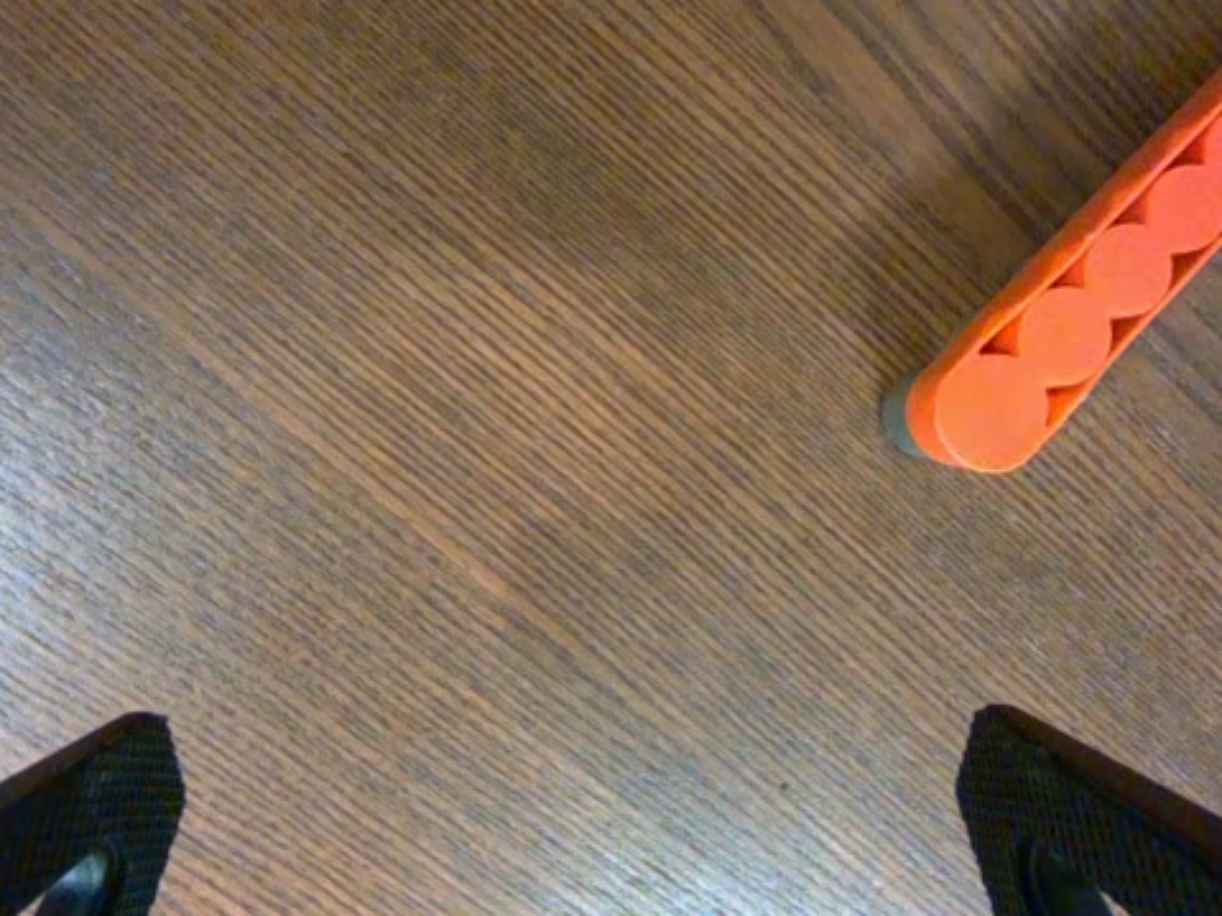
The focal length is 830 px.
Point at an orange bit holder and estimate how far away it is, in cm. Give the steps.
Pixel: (973, 412)
Edges: (1106, 184), (1193, 273)
Span in pixels = sqrt((1193 - 1106)^2 + (273 - 184)^2) = 124 px
Physical span: about 1.9 cm
Distance = focal length * physical span / span in pixels = 830 * 1.9 / 124 = 12.7 cm
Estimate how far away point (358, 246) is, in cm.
13.8
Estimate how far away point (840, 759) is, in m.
0.152
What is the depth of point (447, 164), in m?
0.138
